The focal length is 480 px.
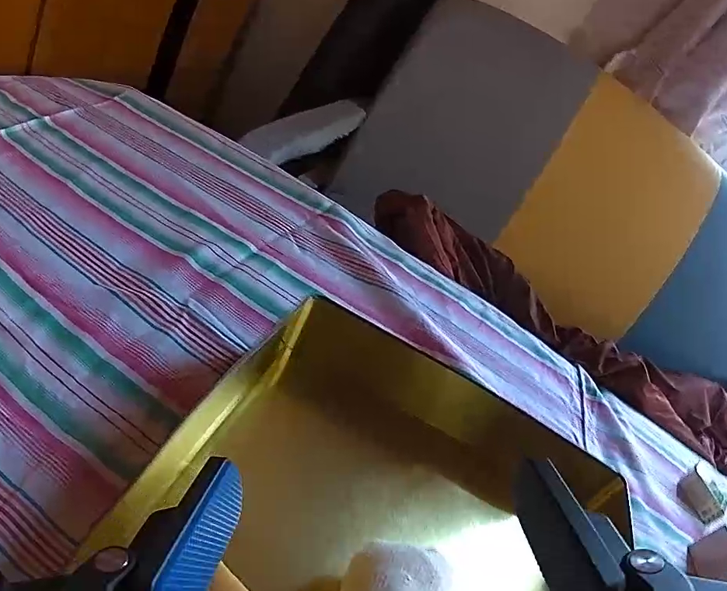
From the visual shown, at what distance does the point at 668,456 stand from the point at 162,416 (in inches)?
21.50

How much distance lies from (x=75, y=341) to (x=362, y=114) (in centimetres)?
84.5

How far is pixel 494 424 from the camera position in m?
0.322

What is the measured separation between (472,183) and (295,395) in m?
0.773

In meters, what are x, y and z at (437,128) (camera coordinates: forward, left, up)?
(0.955, -0.152, 0.353)

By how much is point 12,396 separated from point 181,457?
111 mm

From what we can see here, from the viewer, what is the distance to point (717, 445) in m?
0.662

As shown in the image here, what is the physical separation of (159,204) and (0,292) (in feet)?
0.594

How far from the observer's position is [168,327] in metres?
0.307

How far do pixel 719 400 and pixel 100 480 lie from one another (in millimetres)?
889

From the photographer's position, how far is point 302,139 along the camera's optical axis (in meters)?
0.723

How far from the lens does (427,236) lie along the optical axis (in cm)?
57.2

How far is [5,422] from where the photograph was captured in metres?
0.200

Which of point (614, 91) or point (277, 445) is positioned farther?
point (614, 91)

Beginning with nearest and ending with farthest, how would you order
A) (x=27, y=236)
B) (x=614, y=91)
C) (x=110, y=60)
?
(x=27, y=236) < (x=110, y=60) < (x=614, y=91)

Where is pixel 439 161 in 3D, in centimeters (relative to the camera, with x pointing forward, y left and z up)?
(97.1, -15.8, 28.4)

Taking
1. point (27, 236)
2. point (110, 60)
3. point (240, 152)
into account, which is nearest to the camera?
point (27, 236)

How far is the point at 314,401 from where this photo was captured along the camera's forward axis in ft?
1.027

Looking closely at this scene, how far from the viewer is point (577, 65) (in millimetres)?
875

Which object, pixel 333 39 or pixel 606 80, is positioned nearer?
pixel 606 80

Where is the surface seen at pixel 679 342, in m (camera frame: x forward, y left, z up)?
(0.949, -0.748, -0.098)

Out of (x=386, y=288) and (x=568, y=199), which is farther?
(x=568, y=199)

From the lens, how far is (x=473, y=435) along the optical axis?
332 millimetres
